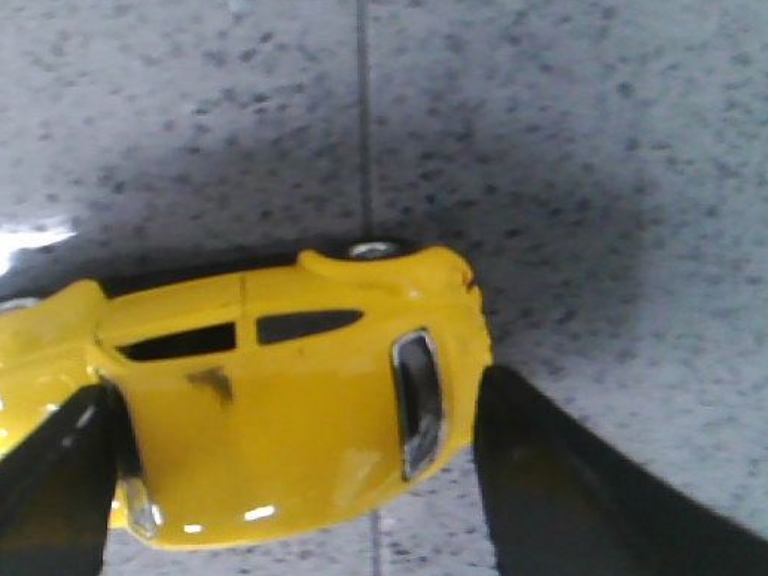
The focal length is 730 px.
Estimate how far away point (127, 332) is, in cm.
11.8
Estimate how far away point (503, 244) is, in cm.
15.4
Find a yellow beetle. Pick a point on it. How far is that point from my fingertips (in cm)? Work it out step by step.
Where the fingertips would meet: at (307, 432), depth: about 11.7 cm
Yellow beetle: at (298, 390), depth: about 11.3 cm
Forward = object depth - fingertip depth = 11.3 - 11.7 = -0.4 cm
Right of the fingertips: about -0.1 cm
Down from the fingertips: about -0.7 cm
Distance = sqrt(forward^2 + right^2 + down^2) = sqrt((-0.4)^2 + (-0.1)^2 + (-0.7)^2) = 0.8 cm
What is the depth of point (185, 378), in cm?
11.2
